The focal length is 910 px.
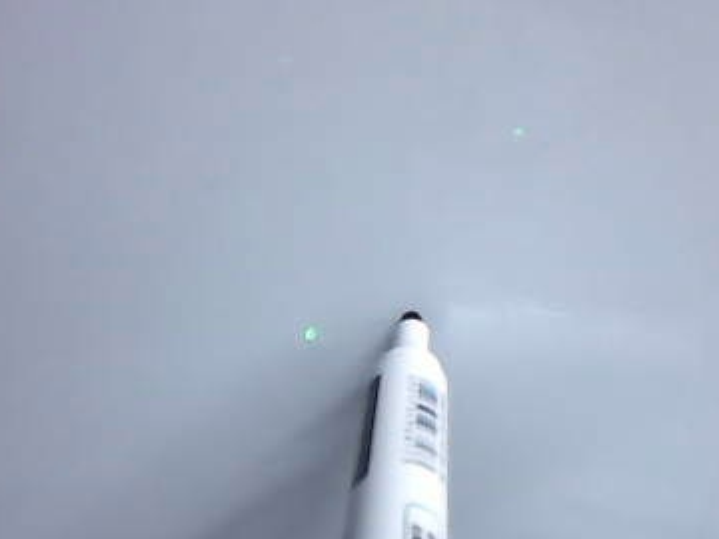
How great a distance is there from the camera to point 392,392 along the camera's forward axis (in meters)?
0.15

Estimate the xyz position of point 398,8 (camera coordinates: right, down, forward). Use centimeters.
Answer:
(0.8, -4.9, 17.7)

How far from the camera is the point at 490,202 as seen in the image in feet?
0.57

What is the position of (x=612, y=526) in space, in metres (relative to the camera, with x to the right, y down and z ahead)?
(0.050, 0.051, 0.173)

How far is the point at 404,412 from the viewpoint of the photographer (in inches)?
5.52

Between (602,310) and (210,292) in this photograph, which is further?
(210,292)

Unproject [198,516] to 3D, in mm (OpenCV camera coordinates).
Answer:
(-37, 57, 211)

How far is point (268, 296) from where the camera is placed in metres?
0.20

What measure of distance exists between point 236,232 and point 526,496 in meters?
0.08

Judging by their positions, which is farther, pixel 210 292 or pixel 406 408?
pixel 210 292

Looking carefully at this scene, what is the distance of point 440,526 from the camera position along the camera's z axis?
12.0 centimetres

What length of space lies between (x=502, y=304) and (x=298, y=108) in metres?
0.06

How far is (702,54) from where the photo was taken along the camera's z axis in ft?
0.50

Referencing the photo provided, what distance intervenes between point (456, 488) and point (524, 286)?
0.153 ft

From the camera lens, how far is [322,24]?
18.3 centimetres

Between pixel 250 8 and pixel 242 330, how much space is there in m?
0.07

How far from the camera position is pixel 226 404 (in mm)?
203

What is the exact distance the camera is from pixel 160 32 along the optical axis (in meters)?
0.20

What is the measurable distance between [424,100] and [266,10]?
3.7 cm

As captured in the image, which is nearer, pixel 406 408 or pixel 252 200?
pixel 406 408

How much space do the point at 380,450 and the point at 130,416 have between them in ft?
0.32
